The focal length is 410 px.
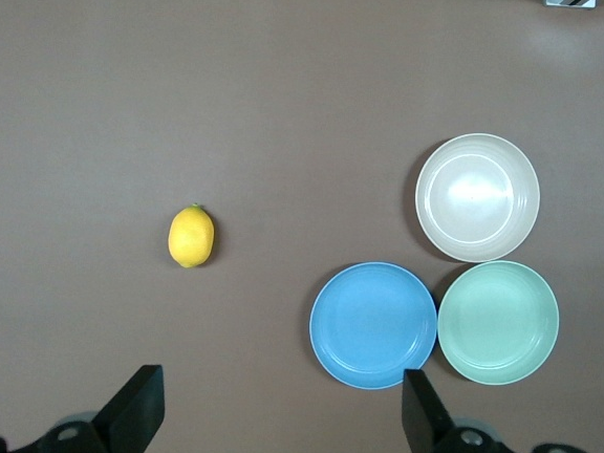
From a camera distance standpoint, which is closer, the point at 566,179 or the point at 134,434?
the point at 134,434

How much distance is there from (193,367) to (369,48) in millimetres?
567

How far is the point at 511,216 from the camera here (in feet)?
2.08

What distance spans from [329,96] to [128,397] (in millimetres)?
574

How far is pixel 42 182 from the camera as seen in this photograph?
2.021 feet

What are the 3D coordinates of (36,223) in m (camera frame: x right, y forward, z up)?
(-0.401, 0.617, 0.004)

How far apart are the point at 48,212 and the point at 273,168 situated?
0.34 metres

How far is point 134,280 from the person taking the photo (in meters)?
0.63

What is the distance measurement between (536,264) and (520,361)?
0.16 metres

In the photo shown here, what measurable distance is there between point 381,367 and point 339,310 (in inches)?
4.47

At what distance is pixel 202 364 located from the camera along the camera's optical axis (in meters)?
0.63

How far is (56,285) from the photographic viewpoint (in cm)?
62.0

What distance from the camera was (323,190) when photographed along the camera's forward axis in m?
0.63

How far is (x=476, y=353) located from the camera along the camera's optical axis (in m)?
0.64

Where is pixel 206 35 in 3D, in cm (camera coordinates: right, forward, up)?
(-14.5, 62.1, 29.0)

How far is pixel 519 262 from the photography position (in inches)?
25.40

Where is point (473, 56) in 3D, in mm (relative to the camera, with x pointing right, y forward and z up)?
(271, 638, 269)

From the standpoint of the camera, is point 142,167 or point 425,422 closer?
point 425,422

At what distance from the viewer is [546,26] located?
0.64m

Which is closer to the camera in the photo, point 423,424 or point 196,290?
point 423,424

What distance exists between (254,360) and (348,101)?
1.412ft
